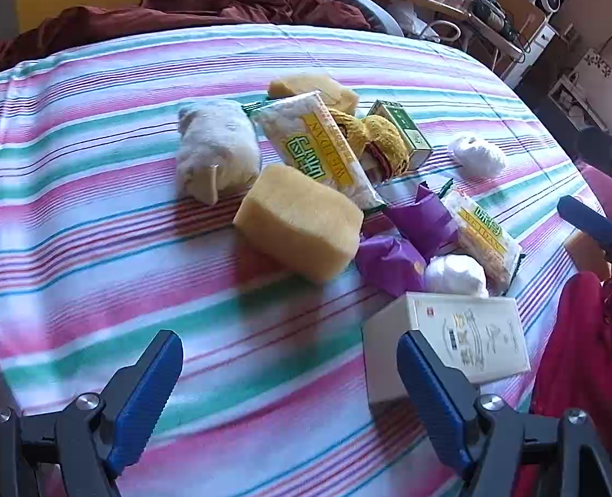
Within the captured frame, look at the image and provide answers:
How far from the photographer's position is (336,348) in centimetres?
18.9

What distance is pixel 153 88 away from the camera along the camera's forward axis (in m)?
0.25

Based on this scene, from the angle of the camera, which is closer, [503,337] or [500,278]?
[503,337]

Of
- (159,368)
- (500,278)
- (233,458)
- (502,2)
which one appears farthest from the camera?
(502,2)

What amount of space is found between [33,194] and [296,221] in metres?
0.18

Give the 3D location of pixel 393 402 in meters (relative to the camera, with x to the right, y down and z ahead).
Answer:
(0.054, 0.093, 0.181)

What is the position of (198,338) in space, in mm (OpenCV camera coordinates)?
(-57, 48, 167)

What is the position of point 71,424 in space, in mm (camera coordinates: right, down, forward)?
(-62, 48, 64)

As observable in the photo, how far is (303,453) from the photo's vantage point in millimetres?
152

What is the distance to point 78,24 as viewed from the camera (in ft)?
0.81

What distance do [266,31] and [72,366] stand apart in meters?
0.42

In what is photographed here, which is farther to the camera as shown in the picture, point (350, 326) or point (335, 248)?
point (350, 326)

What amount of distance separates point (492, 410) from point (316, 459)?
110 mm

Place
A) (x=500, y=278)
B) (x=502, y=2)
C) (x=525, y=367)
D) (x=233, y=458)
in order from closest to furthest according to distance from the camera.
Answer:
(x=233, y=458) < (x=525, y=367) < (x=500, y=278) < (x=502, y=2)

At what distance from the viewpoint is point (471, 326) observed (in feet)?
0.54

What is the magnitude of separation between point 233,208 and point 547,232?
0.38 m

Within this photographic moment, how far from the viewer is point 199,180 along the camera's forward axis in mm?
187

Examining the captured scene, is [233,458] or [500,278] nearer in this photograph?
[233,458]

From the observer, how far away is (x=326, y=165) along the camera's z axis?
0.21m

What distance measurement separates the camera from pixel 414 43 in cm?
52.4

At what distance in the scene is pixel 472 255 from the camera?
26.1 cm

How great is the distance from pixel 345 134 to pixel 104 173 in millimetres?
175

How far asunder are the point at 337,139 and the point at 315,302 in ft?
0.35
